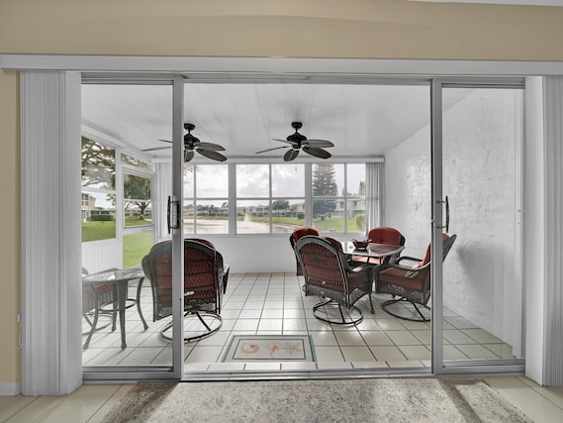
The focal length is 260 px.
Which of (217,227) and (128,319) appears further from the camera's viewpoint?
(217,227)

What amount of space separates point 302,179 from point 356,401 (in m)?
4.51

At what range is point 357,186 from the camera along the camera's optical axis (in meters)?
5.73

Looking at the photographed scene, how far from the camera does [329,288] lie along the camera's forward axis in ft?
9.35

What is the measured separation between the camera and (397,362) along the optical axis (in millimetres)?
2076

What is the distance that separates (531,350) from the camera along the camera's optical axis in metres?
1.82

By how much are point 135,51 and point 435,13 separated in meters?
2.09

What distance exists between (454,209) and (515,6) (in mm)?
1475

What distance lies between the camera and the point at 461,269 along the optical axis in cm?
216

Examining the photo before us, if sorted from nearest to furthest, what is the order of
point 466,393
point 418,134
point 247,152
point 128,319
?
point 466,393, point 128,319, point 418,134, point 247,152

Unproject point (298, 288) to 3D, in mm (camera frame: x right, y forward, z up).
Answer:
(287, 4324, -1267)

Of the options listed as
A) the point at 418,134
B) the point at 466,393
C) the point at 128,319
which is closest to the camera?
the point at 466,393

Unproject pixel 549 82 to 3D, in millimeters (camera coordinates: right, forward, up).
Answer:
(1870, 1760, 896)

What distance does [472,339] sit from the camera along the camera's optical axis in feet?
6.65

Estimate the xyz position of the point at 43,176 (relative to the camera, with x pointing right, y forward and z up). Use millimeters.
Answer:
(-1550, 1787, 226)

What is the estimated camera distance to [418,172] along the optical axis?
4.11 meters

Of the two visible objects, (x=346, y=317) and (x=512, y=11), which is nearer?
(x=512, y=11)

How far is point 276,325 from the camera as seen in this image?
114 inches

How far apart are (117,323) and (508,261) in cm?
307

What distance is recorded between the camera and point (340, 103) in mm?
3090

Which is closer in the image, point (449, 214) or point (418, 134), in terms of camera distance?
point (449, 214)

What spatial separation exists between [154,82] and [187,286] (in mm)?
1732

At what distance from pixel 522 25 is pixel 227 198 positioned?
497cm
